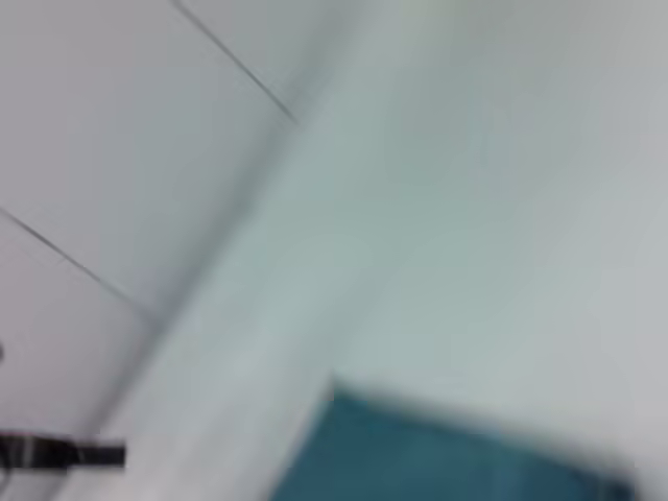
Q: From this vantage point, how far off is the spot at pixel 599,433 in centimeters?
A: approximately 32.0 cm
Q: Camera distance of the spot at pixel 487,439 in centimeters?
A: approximately 36.6 cm
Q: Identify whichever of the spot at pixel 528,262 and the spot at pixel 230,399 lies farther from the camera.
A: the spot at pixel 230,399
